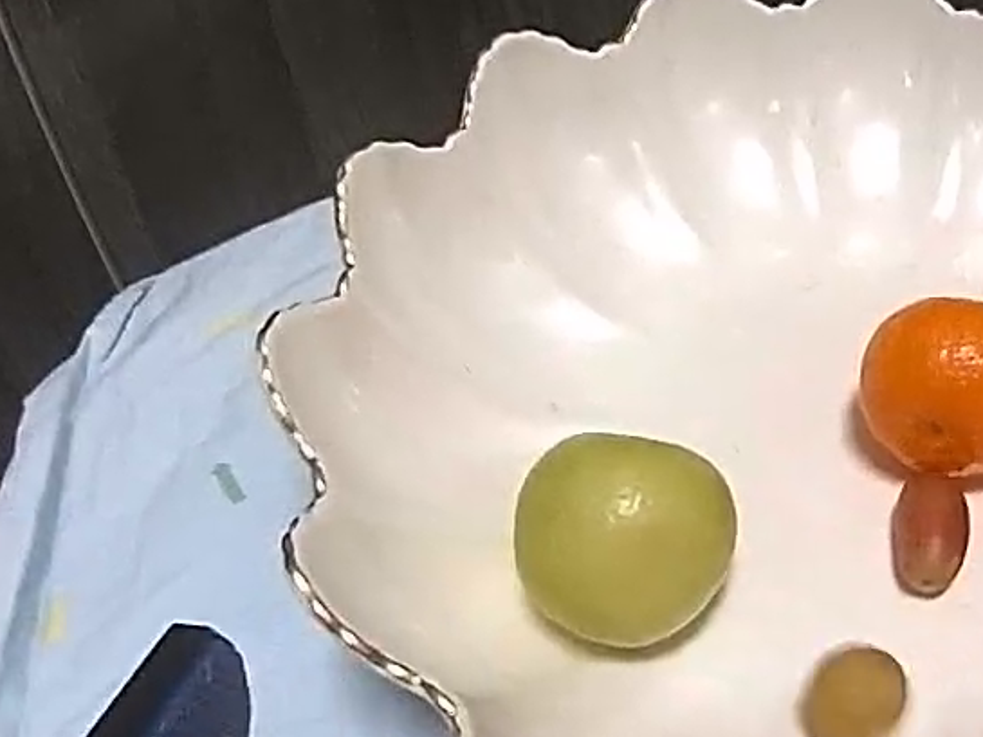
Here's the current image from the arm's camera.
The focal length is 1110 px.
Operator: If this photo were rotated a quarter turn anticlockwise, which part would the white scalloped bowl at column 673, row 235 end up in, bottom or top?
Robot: top
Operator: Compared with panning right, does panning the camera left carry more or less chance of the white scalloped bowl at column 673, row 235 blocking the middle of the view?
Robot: less
